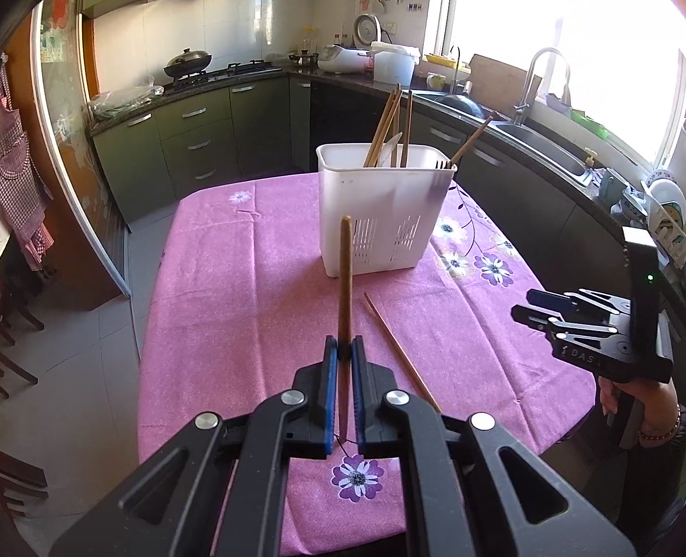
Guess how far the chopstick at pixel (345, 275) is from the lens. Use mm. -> 137 mm
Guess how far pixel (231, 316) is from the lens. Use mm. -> 308 mm
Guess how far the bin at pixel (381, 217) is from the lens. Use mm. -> 287 mm
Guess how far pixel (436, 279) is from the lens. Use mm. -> 366 mm
